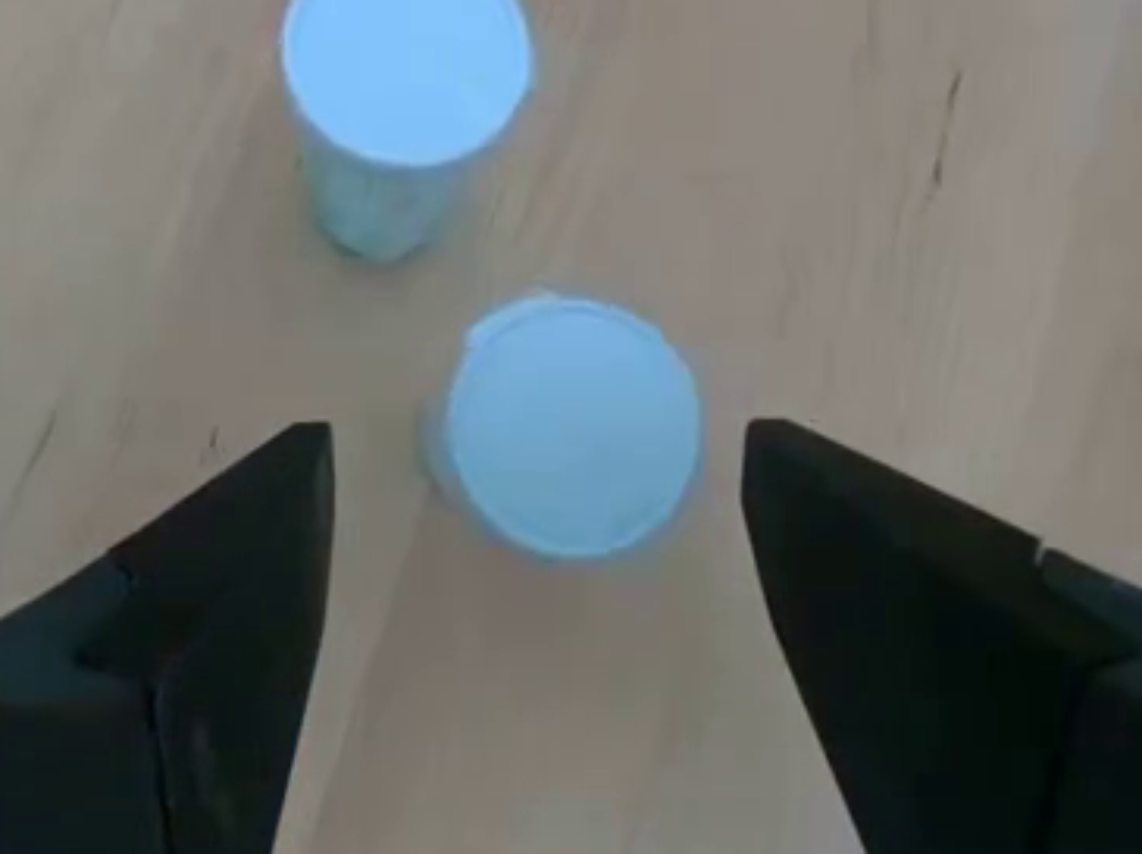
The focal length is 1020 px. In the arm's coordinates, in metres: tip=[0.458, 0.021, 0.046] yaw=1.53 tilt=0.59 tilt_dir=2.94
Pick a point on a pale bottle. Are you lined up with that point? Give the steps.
Pale bottle: pixel (567, 427)
Where the gripper would land: (558, 477)
Offset right in the image ≈ -0.001 m
Offset up in the image ≈ 0.005 m
Image right, in the arm's axes = (cos(yaw), sin(yaw)) = (cos(1.53), sin(1.53)) = (0.041, 0.999)
Image up, in the arm's axes = (-sin(yaw), cos(yaw)) = (-0.999, 0.041)
Move = offset right × image right + offset up × image up = -0.001 × (0.041, 0.999) + 0.005 × (-0.999, 0.041) = (-0.005, -0.001) m
Goal = tip + move = (0.458, 0.021) + (-0.005, -0.001) = (0.453, 0.020) m
Length of the move = √((-0.005)² + (-0.001)²) = 0.005 m
Lined up (within 0.02 m)? 0.005 < 0.02, so yes
